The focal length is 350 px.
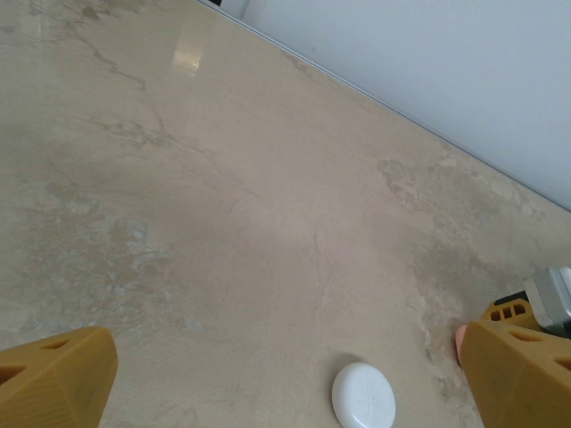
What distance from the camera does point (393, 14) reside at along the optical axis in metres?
0.53

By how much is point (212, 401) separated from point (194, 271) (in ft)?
0.29

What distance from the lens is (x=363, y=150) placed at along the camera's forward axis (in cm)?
44.8

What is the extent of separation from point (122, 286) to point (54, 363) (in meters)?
0.17

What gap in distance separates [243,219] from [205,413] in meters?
0.15

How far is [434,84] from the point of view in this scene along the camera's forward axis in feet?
2.00

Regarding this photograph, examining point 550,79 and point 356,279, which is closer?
point 356,279

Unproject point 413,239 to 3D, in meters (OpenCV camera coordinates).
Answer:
(0.151, 0.032, 0.398)

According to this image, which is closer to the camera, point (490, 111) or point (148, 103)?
point (148, 103)

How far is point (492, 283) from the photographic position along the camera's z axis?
0.42 meters

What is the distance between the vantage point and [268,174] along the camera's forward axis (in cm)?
34.5

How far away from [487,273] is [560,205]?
504mm

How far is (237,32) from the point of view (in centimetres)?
46.1

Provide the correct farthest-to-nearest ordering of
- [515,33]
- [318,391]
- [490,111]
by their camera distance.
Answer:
[490,111], [515,33], [318,391]

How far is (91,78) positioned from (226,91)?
0.13 metres

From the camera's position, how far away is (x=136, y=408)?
19.6cm

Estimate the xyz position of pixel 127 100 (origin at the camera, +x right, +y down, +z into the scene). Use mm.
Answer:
(-140, -101, 312)

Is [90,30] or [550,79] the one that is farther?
[550,79]

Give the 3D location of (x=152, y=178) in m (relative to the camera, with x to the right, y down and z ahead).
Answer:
(-0.105, -0.027, 0.281)

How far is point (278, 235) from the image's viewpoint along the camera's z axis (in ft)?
1.02

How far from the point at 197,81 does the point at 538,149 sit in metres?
0.68

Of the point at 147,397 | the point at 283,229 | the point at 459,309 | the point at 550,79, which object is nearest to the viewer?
the point at 147,397

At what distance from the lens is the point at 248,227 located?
299 mm
